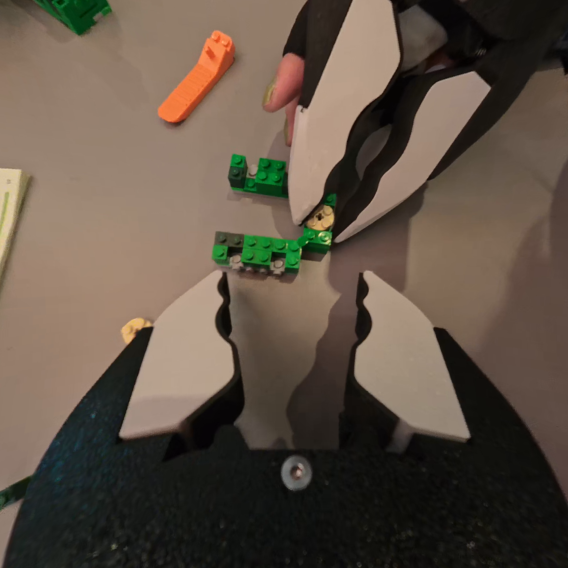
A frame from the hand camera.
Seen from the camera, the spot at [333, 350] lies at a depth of 15 centimetres.
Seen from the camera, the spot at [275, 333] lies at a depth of 15 centimetres.
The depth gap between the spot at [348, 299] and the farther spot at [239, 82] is 3 centimetres.
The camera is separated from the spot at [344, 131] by 12 centimetres.
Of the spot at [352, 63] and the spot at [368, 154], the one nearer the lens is the spot at [352, 63].
